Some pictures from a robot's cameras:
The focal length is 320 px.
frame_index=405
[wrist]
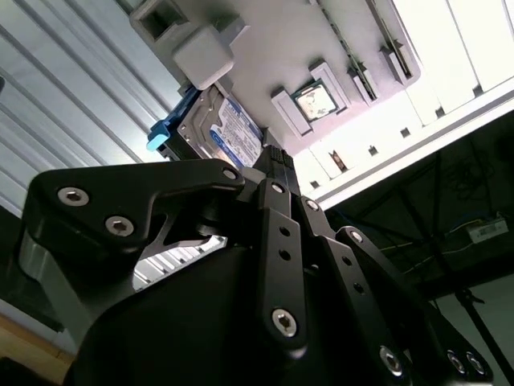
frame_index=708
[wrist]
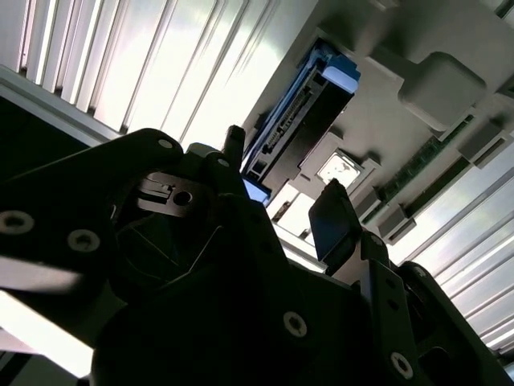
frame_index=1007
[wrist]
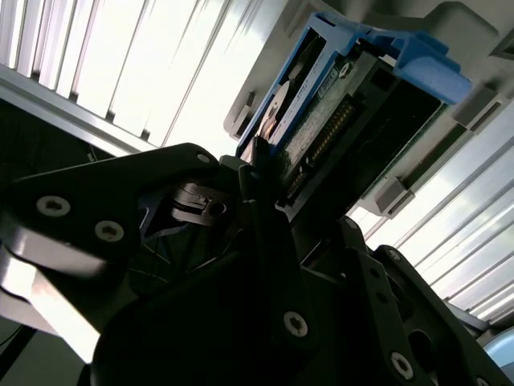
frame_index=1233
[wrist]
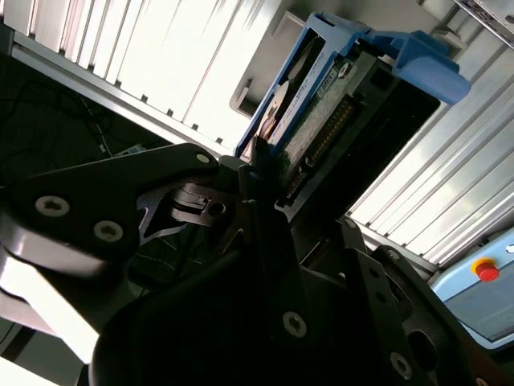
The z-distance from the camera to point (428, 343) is 97 mm.
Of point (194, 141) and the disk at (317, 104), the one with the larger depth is point (194, 141).
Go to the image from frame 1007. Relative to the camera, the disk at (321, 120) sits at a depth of 119 mm.
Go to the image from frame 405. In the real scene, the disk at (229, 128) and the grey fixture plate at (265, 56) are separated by 94 mm, point to point.
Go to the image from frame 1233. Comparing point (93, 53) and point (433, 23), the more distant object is point (93, 53).
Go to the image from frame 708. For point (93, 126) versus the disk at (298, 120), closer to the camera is the disk at (298, 120).
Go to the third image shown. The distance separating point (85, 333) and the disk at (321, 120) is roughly 98 mm.
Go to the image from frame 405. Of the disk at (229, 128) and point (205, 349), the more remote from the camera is the disk at (229, 128).
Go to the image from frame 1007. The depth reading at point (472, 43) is 142 mm.
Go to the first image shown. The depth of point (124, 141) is 385 mm.
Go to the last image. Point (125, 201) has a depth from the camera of 80 mm.
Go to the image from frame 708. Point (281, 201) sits 368 mm from the camera.
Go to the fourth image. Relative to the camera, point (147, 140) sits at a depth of 1406 mm.
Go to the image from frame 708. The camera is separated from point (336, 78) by 140 mm.
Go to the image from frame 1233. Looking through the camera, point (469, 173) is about 466 mm away.
